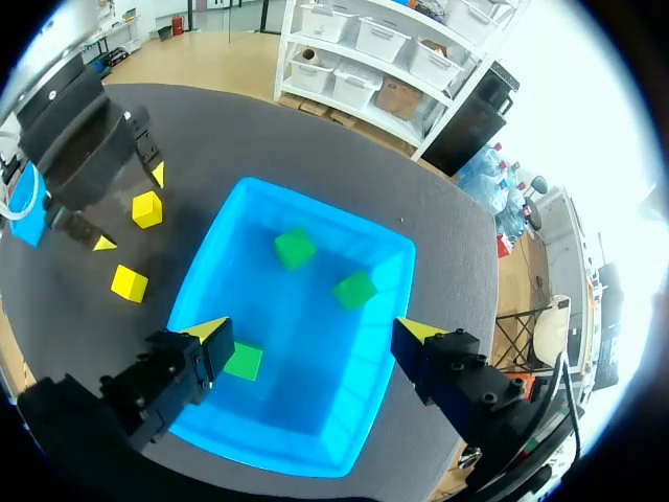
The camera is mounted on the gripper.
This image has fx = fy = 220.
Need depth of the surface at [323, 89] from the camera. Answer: 122.6 centimetres
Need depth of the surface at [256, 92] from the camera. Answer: 138.2 centimetres
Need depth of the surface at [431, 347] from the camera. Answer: 7.0 centimetres
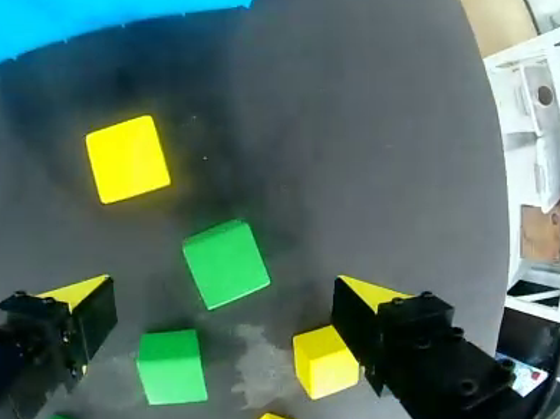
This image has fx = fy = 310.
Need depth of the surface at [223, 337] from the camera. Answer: 15.4 centimetres
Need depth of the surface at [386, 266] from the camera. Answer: 18.0 centimetres
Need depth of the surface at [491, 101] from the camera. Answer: 20.6 centimetres
